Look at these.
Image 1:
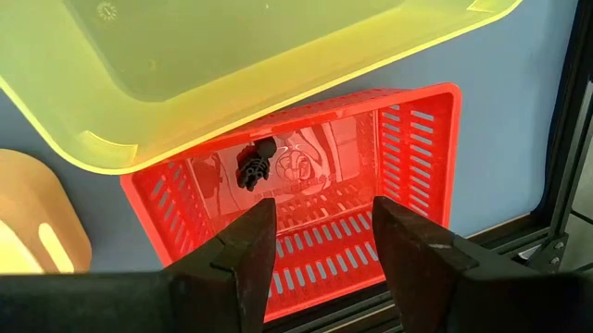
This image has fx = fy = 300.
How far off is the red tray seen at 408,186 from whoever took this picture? 7.6 inches
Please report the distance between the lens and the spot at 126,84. 5.9 inches
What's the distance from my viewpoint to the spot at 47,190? 5.7 inches
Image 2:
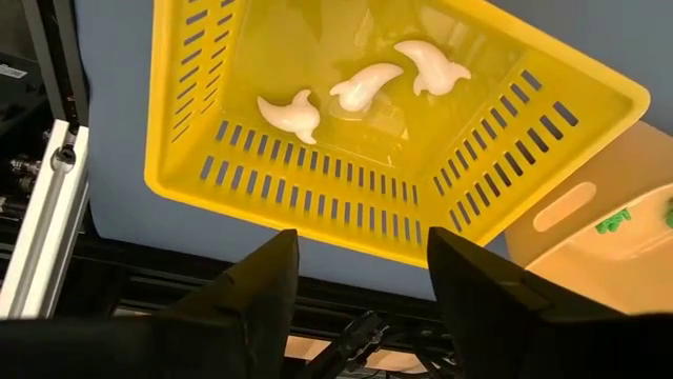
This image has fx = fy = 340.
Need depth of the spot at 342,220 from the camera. 6.6 inches
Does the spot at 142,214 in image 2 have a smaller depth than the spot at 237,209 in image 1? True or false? false
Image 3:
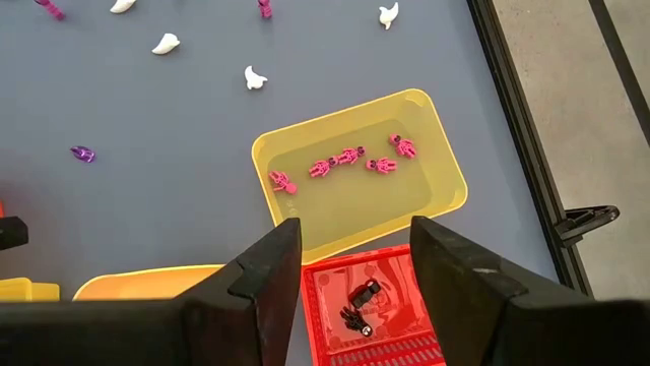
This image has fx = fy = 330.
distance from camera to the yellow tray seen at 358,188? 14.6 inches
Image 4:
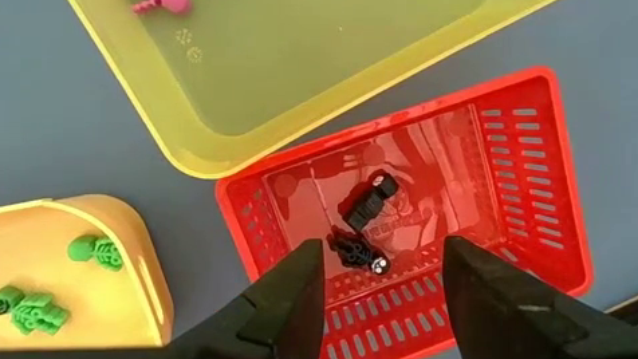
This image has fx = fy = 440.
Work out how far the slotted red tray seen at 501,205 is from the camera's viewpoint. 9.7 inches
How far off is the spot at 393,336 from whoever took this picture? 8.5 inches
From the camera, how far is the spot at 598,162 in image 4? 9.9 inches
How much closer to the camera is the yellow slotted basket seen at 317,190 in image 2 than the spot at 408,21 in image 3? 9.6 inches
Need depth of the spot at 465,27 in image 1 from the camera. 4.5 inches
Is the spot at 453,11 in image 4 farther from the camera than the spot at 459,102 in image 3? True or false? false
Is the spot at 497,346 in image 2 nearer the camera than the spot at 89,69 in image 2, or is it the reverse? the spot at 497,346 in image 2
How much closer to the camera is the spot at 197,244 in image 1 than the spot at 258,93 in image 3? 8.3 inches
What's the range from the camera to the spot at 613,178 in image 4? 10.0 inches
